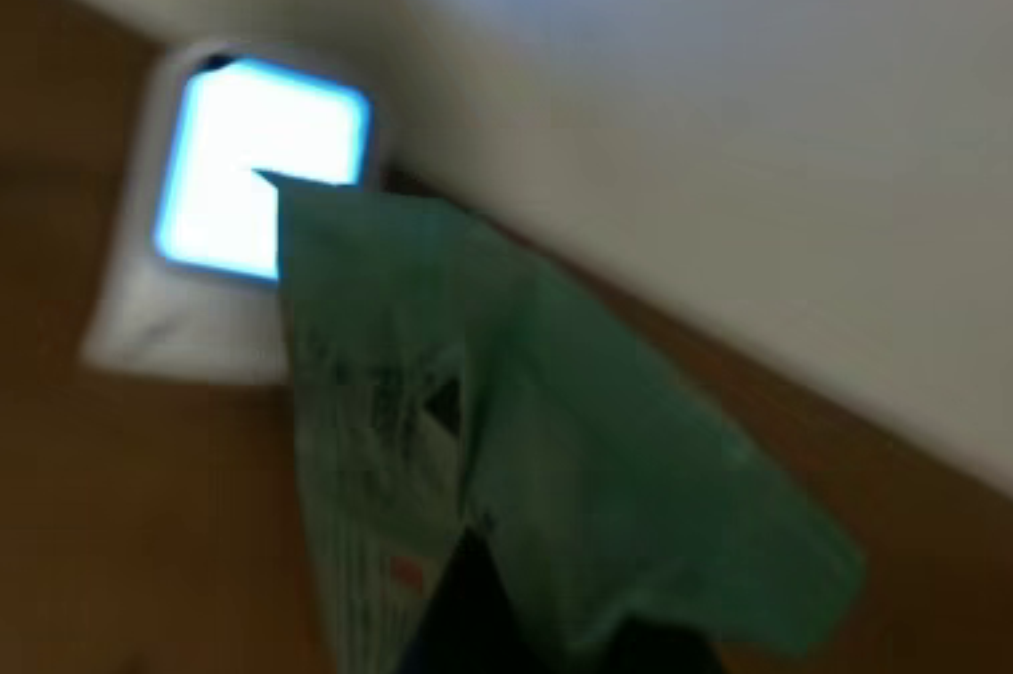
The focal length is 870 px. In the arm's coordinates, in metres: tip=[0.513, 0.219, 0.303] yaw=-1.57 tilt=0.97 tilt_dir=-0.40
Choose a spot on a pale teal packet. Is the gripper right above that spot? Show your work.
Pale teal packet: at (642, 520)
Going straight down, the gripper lands at: (541, 582)
Offset right in the picture ≈ -0.003 m
Offset up in the picture ≈ 0.004 m
Picture right, in the arm's axes = (cos(yaw), sin(yaw)) = (cos(-1.57), sin(-1.57)) = (0.001, -1.000)
Picture up, in the arm's axes = (-sin(yaw), cos(yaw)) = (1.000, 0.001)
Move = offset right × picture right + offset up × picture up = -0.003 × (0.001, -1.000) + 0.004 × (1.000, 0.001) = (0.004, 0.003) m
Target = tip + move = (0.513, 0.219) + (0.004, 0.003) = (0.517, 0.222) m
Distance to move = √(0.004² + 0.003²) = 0.005 m
Lined up (within 0.02 m)? 0.005 < 0.02, so yes
